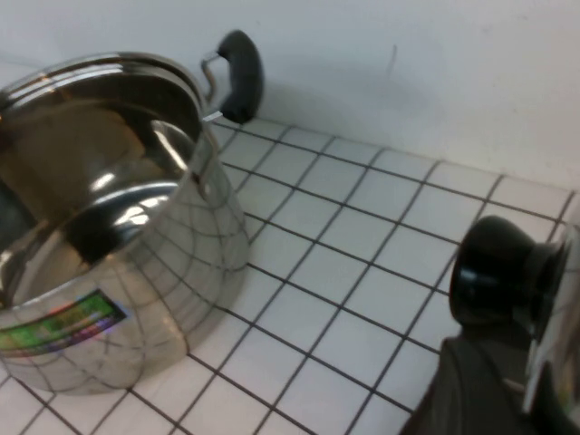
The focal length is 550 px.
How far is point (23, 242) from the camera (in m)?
0.452
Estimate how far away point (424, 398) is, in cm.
31.9
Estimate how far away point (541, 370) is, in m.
0.114
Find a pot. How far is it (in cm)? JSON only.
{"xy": [118, 301], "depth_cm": 30.8}
